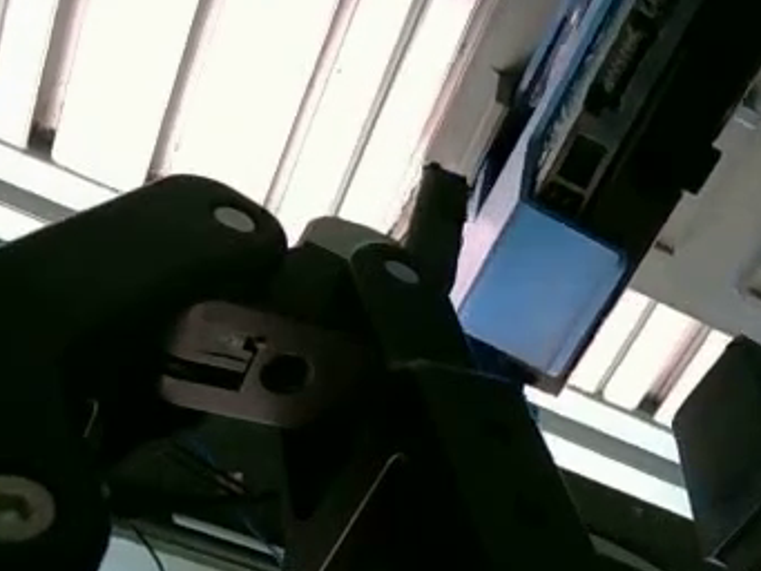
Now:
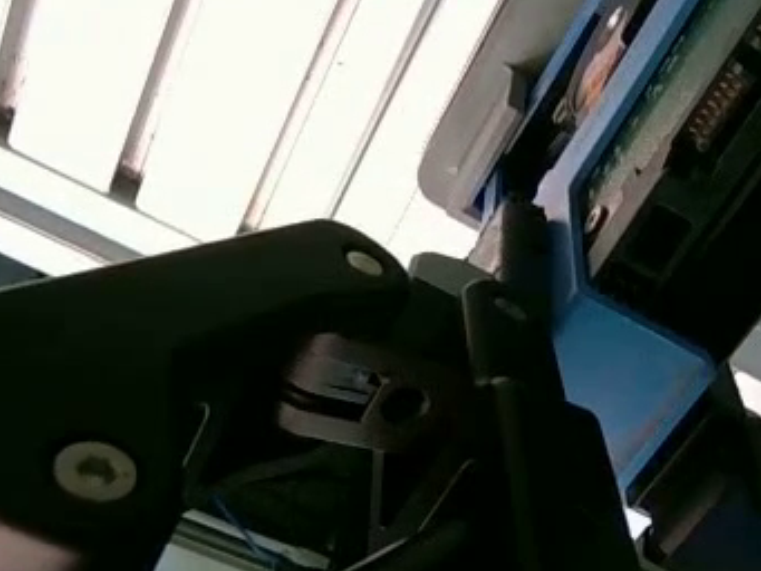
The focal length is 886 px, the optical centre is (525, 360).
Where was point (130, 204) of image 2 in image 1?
hidden
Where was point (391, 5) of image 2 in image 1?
[384, 18]
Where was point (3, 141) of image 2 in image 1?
[47, 158]
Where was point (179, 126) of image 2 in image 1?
[201, 135]
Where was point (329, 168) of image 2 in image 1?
[336, 166]
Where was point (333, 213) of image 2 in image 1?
[341, 206]
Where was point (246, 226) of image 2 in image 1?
hidden
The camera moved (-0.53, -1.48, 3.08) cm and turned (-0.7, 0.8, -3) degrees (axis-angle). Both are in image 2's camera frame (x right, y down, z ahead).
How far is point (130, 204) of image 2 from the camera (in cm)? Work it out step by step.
Same point in image 1: hidden, so can't triangulate
Depth ≈ 27.7 cm
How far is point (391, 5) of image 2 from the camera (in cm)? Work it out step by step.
Same point in image 1: (384, 18)
Lens distortion: small
With the camera's turn undone = (384, 18) rotated by (0.7, -0.8, 3) degrees = (389, -3)
Parallax in y = -3 − 5 = -8 px, too small to triangulate
Depth ≈ 24.4 cm
